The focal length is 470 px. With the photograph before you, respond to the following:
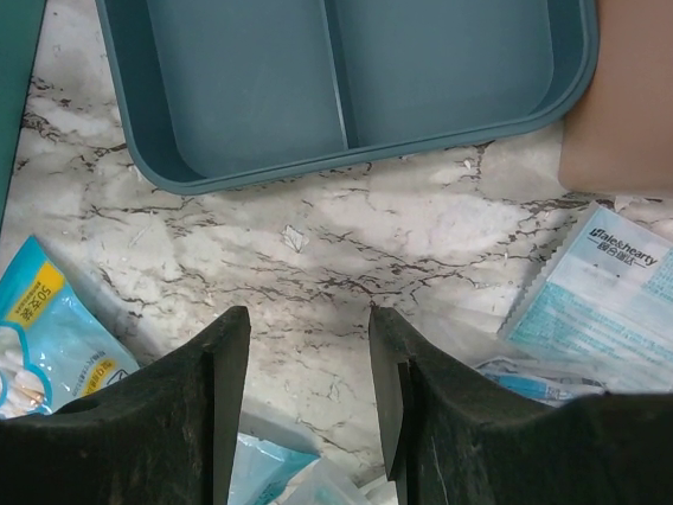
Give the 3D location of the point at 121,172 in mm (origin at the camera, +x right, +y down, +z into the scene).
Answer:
(-92, -34, 199)

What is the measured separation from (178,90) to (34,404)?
15.0 cm

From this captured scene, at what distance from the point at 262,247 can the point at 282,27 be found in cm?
8.5

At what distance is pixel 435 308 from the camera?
183mm

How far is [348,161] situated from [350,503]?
13.0cm

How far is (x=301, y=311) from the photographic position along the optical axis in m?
0.193

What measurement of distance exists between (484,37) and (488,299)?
0.095 metres

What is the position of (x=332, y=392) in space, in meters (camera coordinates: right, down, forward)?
(-0.002, 0.059, 0.196)

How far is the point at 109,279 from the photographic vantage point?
207 mm

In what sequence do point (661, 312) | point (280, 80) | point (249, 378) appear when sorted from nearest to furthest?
1. point (661, 312)
2. point (280, 80)
3. point (249, 378)

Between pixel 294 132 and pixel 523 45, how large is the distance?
0.285 ft

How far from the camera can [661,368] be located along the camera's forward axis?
6.21 inches

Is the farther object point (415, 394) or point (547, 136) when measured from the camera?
point (547, 136)

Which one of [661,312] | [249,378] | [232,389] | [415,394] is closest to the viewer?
[415,394]

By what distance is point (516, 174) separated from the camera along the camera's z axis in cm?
17.0

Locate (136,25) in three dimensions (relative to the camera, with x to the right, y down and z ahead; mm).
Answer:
(-76, -86, 175)

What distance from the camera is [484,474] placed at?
53 mm

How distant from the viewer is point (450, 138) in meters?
0.147

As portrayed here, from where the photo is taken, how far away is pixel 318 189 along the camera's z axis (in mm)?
184

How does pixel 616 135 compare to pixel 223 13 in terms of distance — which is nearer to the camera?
pixel 616 135

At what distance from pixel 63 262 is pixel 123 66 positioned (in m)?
0.098

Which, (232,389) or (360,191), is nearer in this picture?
(232,389)

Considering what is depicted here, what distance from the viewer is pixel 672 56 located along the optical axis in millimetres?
94
